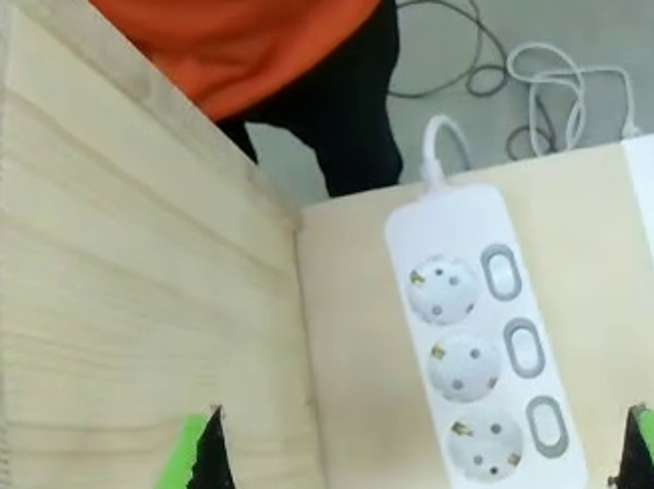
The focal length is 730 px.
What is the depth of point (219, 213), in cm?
32.1
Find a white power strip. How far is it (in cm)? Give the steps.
Location: (492, 381)
Edges: (421, 370), (546, 331)
Apparent size = sqrt((546 - 421)^2 + (370 - 331)^2) = 131 px
Physical size ≈ 6.7 cm
Distance = focal length * physical size / apparent size = 730 * 6.7 / 131 = 37.3 cm
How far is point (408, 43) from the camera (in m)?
1.558
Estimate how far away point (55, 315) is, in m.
0.180
